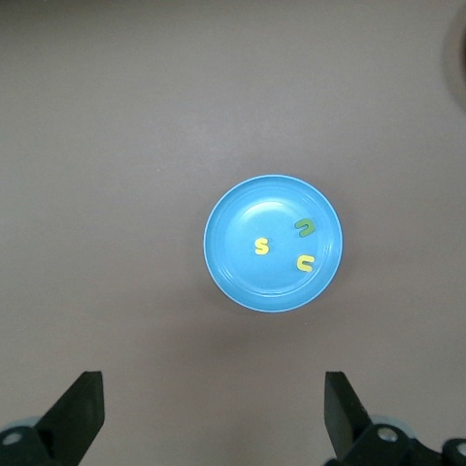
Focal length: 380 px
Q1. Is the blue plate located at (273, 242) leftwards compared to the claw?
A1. No.

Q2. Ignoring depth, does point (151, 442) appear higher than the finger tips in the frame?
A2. No.

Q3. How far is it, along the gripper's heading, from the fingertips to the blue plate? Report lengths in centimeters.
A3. 39.1 centimeters.

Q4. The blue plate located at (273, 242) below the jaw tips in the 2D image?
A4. No.

